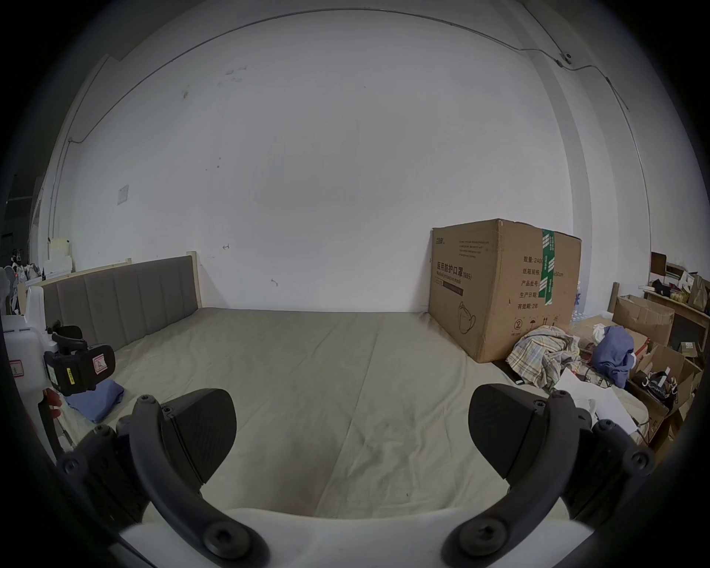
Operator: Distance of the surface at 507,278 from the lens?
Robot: 0.565 m.
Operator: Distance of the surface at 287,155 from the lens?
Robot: 1.035 m.
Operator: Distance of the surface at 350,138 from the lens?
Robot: 1.013 m.
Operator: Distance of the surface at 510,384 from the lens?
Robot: 0.472 m.
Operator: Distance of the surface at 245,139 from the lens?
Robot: 1.003 m.
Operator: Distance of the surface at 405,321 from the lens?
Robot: 1.042 m.
